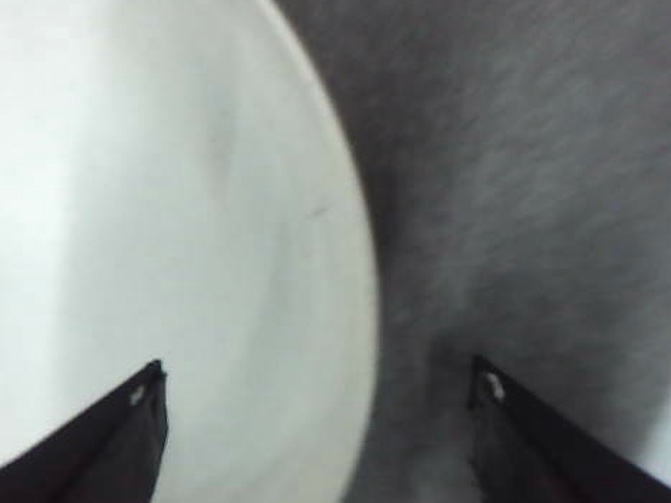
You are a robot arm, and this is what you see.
Prompt: Let me know whether the spot at pixel (61, 467) is farther from the camera than 0.2 metres.
Response: no

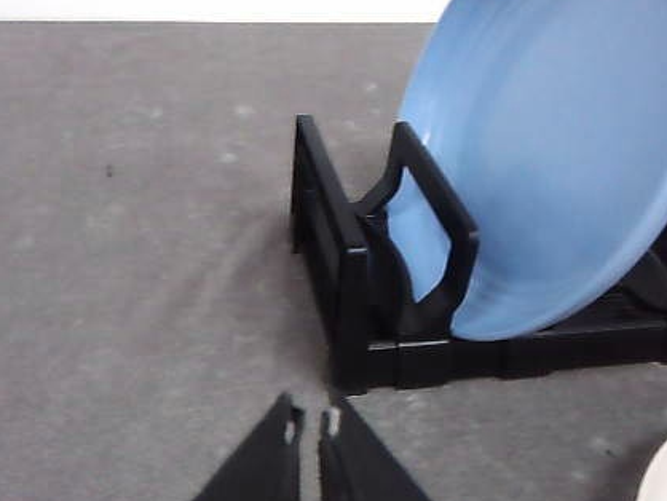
Prompt: Let me know whether the spot at pixel (240, 335) is farther from the camera than 0.18 metres.
Response: yes

